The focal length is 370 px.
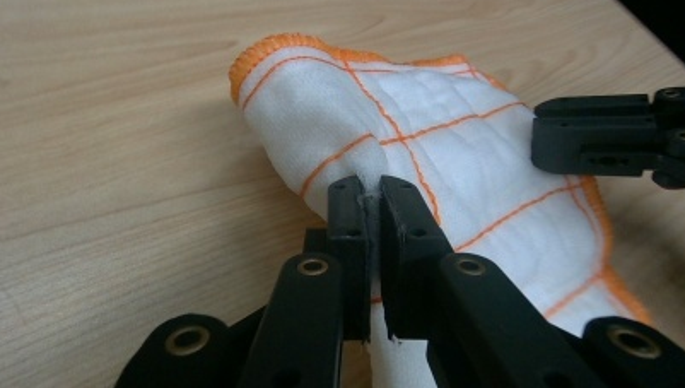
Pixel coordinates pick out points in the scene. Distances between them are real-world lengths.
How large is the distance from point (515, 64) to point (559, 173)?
0.426 feet

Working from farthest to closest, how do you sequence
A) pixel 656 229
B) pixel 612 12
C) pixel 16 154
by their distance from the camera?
pixel 612 12
pixel 656 229
pixel 16 154

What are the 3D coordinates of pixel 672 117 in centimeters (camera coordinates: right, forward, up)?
(12.6, 14.3, 2.9)

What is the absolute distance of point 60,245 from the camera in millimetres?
117

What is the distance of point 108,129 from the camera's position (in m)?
0.140

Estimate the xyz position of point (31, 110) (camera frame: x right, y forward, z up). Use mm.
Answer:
(-115, 134, 31)

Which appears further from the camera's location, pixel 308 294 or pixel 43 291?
pixel 43 291

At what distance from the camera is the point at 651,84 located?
0.305 meters

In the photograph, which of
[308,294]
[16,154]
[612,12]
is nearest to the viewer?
[308,294]

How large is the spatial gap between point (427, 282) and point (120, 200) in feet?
0.364

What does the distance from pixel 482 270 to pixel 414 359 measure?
0.033 meters

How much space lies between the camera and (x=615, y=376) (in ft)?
0.174

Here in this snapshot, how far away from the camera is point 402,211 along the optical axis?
0.277 feet

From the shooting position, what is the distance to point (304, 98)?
0.107 metres

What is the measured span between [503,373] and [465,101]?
12.7cm

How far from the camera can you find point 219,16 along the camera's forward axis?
0.187 metres

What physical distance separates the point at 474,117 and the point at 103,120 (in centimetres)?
14.6

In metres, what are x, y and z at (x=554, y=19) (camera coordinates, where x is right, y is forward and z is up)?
(0.174, 0.306, 0.143)

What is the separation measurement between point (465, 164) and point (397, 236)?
66mm

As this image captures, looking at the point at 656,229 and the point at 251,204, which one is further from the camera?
the point at 656,229

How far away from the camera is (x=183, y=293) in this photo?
0.121m

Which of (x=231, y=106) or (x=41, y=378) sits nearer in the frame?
(x=41, y=378)

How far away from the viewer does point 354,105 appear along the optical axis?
112mm
